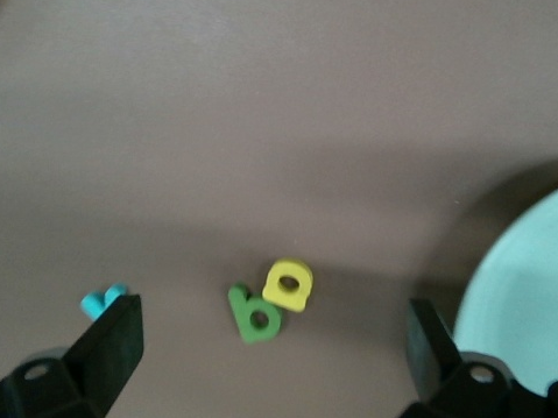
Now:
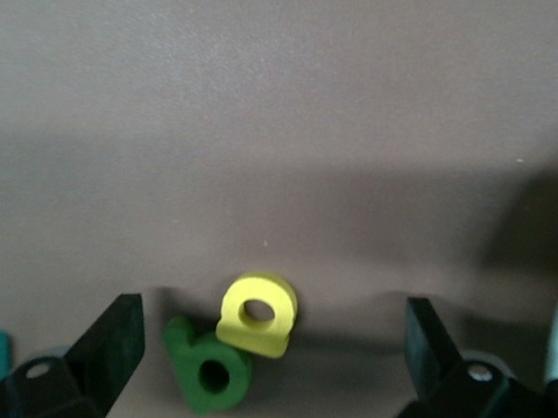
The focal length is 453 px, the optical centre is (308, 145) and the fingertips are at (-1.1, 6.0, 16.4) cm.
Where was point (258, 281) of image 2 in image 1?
[289, 265]
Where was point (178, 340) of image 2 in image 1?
[238, 296]
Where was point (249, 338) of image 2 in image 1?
[283, 298]
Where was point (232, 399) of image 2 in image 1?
[270, 334]
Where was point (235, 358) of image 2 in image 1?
[273, 309]
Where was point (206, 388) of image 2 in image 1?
[255, 326]
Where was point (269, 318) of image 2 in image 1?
[296, 286]
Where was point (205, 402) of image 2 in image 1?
[254, 335]
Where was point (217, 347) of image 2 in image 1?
[262, 302]
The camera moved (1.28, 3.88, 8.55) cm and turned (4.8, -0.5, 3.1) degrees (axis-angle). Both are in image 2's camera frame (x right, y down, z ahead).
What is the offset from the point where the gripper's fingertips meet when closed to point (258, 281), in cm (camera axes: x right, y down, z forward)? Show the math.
Same point in image 1: (289, 265)
Lens distortion: small
Without the rotation = (289, 265) rotated by (-4.8, 0.5, -3.1) degrees = (300, 307)
Parallax in x = 300 - 258 = 42 px
Pixels from centre = 300 - 308 = -8 px
Depth = (focal length * move right - pixels from centre * move ahead) / parallax = (453 * 1.28 - (-8) * 8.55) / 42 = (579.84 - (-68.4)) / 42 = 648.24 / 42 = 15.4 cm
Right of the camera = (x - centre x) * depth / focal length = (258 - 308) * 15.4 / 453 = -1.7 cm
Down from the camera = (y - centre y) * depth / focal length = (281 - 145) * 15.4 / 453 = 4.6 cm
From the fingertips = (right, down, depth) - fingertips = (-1.7, 4.6, 15.4) - (-1.1, 6.0, 16.4) = (-0.6, -1.4, -1.0) cm
Between the fingers? maybe
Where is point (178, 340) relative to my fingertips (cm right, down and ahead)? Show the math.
Same point in image 1: (238, 296)
Lens distortion: small
Without the rotation = (238, 296) rotated by (-4.8, 0.5, -3.1) degrees = (249, 343)
Parallax in x = 249 - 178 = 71 px
Pixels from centre = 249 - 308 = -59 px
Depth = (focal length * move right - pixels from centre * move ahead) / parallax = (453 * 1.28 - (-59) * 8.55) / 71 = (579.84 - (-504.45)) / 71 = 1084.29 / 71 = 15.3 cm
Right of the camera = (x - centre x) * depth / focal length = (178 - 308) * 15.3 / 453 = -4.4 cm
Down from the camera = (y - centre y) * depth / focal length = (340 - 145) * 15.3 / 453 = 6.6 cm
From the fingertips = (right, down, depth) - fingertips = (-4.4, 6.6, 15.3) - (-1.1, 6.0, 16.4) = (-3.3, 0.6, -1.1) cm
Between the fingers? maybe
